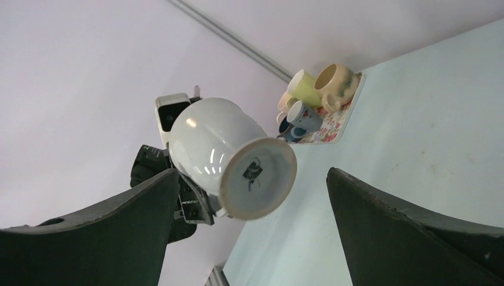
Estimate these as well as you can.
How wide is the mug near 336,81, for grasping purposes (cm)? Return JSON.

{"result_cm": 10.4}

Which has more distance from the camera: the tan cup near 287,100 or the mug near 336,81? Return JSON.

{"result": "tan cup"}

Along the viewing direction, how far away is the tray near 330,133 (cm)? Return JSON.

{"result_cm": 67.5}

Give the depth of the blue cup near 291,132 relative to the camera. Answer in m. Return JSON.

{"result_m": 0.764}

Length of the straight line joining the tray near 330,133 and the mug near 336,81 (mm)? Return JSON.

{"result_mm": 134}

